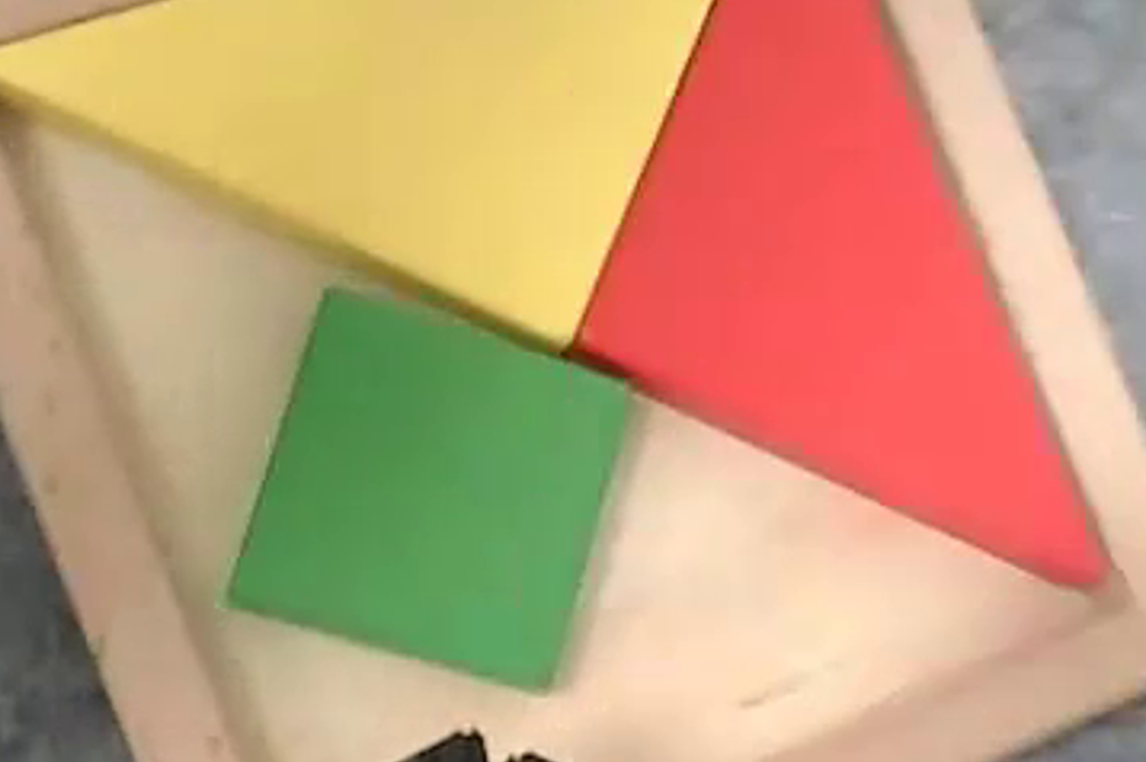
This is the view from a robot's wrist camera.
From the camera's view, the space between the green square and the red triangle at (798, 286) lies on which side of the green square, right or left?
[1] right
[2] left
[1] right
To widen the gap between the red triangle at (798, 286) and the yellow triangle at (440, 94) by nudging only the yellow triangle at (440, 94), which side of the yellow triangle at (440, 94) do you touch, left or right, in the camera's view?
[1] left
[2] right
[2] right
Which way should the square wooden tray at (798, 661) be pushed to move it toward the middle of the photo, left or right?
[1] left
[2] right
[1] left
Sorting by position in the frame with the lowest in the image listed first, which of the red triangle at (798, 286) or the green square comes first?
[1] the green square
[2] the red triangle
[1] the green square
